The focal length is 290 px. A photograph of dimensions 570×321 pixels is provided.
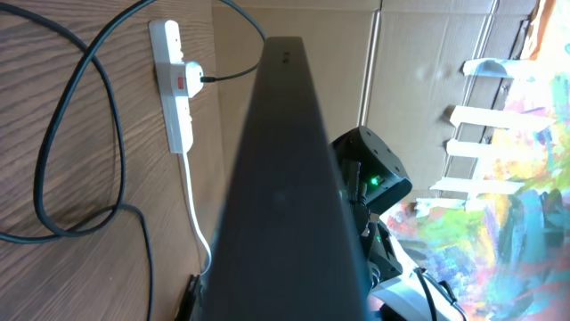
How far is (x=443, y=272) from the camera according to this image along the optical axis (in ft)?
3.948

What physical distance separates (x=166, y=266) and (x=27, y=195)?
303mm

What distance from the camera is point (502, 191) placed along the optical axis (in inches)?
41.05

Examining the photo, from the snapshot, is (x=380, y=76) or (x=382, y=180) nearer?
(x=382, y=180)

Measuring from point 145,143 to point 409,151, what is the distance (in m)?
0.825

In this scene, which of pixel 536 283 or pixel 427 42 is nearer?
pixel 427 42

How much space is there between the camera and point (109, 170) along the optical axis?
317 millimetres

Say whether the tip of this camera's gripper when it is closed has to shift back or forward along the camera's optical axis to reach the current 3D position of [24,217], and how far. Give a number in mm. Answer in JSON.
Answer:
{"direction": "forward", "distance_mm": 117}

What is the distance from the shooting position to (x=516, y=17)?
2.597 ft

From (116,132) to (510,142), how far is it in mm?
1138

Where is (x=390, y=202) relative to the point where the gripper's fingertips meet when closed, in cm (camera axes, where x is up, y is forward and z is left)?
(-0.4, 16.3, -9.4)

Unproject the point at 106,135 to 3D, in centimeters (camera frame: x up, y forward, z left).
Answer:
(2.8, 30.9, 19.3)

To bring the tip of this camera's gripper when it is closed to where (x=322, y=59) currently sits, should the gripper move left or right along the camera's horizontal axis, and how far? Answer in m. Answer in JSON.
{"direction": "right", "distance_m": 0.107}

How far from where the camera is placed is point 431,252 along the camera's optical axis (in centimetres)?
116.2

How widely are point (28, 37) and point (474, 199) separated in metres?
1.242

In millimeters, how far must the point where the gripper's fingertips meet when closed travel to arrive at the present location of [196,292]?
566

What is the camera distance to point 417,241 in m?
1.133

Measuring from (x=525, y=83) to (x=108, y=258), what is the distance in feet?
3.724

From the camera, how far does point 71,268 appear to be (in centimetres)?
26.1

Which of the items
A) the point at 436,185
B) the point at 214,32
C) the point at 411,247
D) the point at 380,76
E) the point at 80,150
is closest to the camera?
the point at 80,150

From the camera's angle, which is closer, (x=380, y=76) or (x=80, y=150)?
(x=80, y=150)

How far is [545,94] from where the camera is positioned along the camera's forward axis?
0.891 metres

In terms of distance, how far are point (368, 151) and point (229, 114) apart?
27.62 inches

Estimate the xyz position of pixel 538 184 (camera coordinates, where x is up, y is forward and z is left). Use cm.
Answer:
(-8.3, 103.4, -91.3)

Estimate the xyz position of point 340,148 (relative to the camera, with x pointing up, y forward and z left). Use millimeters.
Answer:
(10, 239, -45)

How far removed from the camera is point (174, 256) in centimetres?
50.8

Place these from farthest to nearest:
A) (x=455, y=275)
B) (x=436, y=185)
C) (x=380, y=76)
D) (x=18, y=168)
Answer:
(x=455, y=275)
(x=436, y=185)
(x=380, y=76)
(x=18, y=168)
